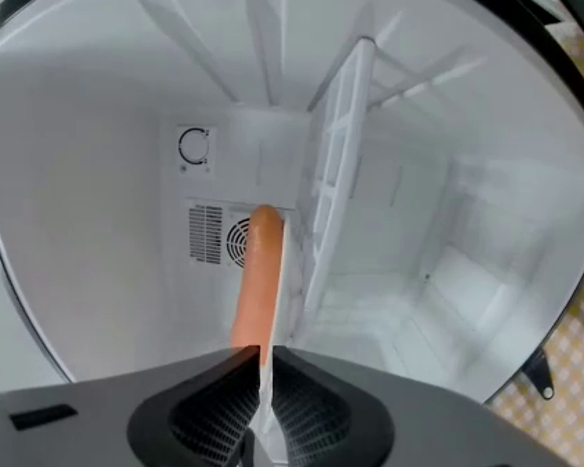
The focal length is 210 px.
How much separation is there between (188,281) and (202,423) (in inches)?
10.42

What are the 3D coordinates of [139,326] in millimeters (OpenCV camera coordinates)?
(-183, 112, 198)

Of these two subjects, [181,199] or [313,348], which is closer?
[181,199]

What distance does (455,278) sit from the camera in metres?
0.219

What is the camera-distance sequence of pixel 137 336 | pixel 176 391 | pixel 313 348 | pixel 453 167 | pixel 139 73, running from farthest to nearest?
1. pixel 313 348
2. pixel 453 167
3. pixel 137 336
4. pixel 139 73
5. pixel 176 391

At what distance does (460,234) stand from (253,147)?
0.869 ft

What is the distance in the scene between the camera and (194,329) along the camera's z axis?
30.2 cm

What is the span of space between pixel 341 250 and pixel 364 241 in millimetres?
34

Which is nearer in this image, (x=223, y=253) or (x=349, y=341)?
(x=223, y=253)

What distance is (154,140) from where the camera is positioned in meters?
0.205

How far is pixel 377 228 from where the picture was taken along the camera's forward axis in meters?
0.270

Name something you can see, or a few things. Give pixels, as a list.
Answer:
- food (259, 282)

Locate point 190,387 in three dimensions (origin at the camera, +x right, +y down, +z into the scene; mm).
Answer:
(-35, 54, 57)

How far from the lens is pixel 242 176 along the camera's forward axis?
0.239 m

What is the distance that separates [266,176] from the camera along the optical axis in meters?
0.241

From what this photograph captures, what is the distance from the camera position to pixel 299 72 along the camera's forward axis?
114mm

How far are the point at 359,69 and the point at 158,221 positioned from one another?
0.266m

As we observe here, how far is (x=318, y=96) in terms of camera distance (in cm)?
15.4
